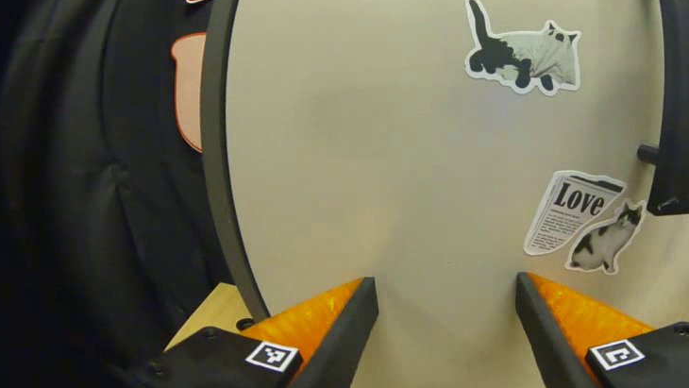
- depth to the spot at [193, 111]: 55.9 centimeters
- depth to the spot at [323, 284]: 17.6 centimeters
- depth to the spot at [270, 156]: 15.0 centimeters
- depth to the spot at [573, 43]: 8.7 centimeters
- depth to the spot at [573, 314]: 8.7 centimeters
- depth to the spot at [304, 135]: 14.0 centimeters
